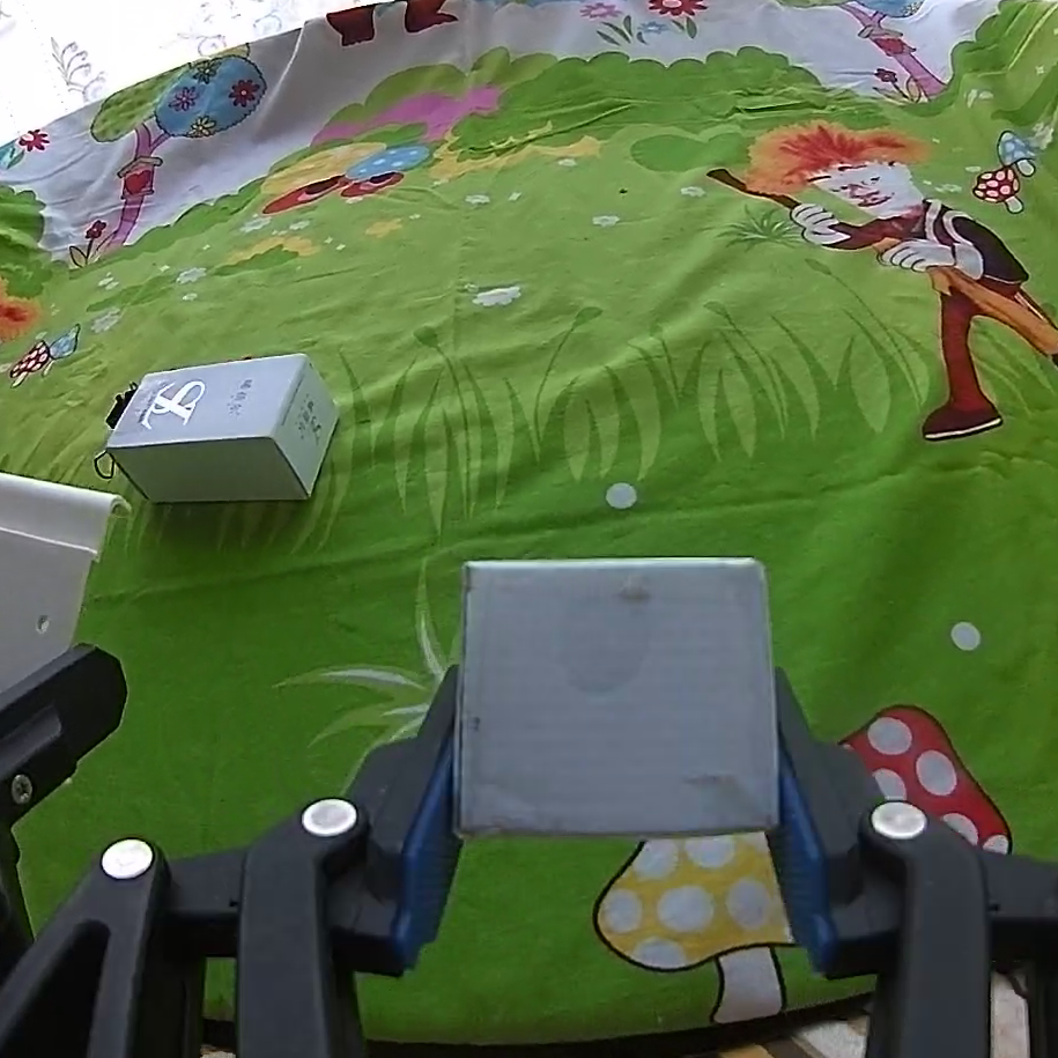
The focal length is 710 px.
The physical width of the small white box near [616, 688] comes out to 43 mm.
